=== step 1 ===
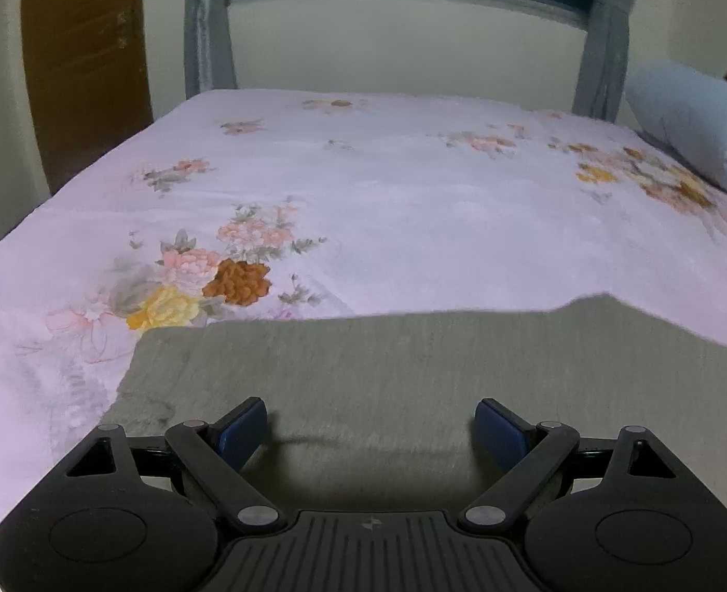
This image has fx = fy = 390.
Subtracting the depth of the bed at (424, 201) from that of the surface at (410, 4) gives 82 cm.
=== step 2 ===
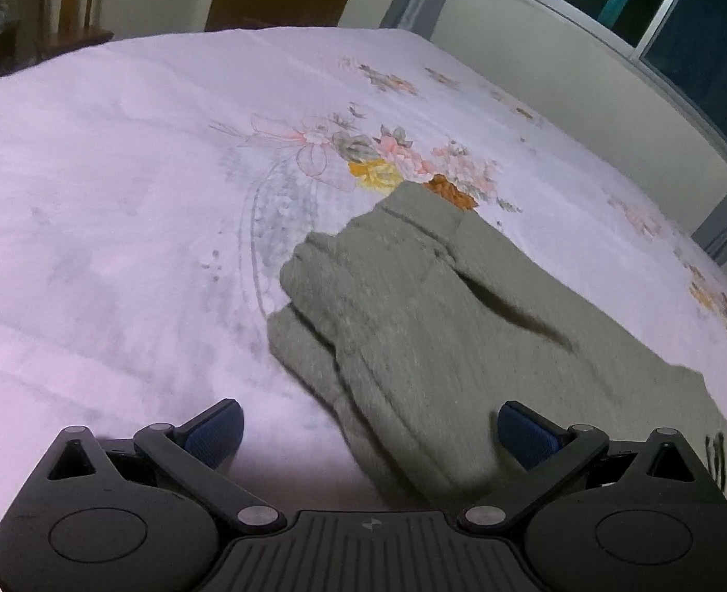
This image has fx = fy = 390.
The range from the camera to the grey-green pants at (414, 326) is 15 cm.
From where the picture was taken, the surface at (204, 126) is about 26 cm away.
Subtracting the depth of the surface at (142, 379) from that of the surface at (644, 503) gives -7 cm.
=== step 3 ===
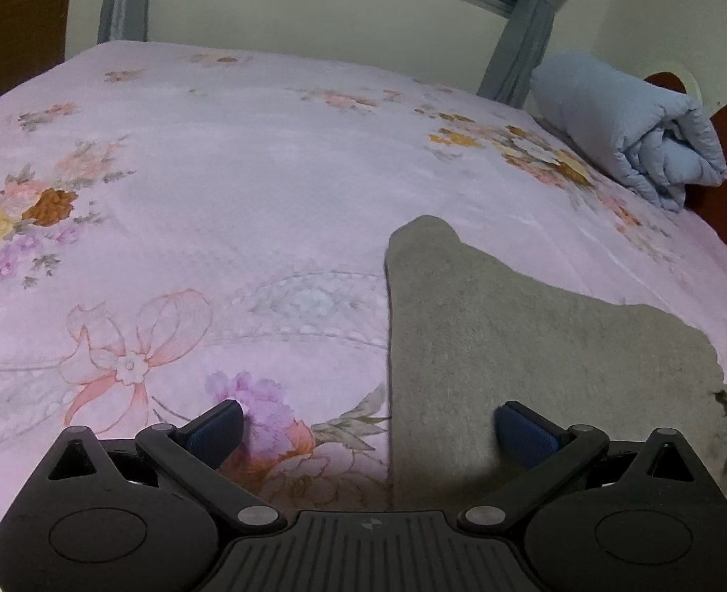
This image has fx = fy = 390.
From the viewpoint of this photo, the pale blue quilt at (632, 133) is 71 cm away.
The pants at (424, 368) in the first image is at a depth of 22 cm.
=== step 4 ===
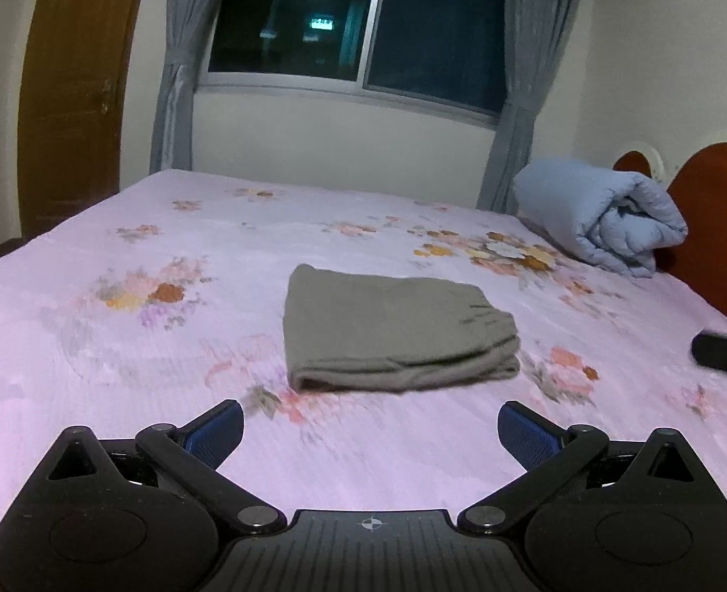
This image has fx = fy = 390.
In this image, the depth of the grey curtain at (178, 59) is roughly 141 cm.
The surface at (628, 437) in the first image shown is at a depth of 8 cm.
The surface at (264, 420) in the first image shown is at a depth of 13 cm.
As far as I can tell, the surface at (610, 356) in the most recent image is 55 cm from the camera.
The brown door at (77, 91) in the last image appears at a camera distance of 145 cm.
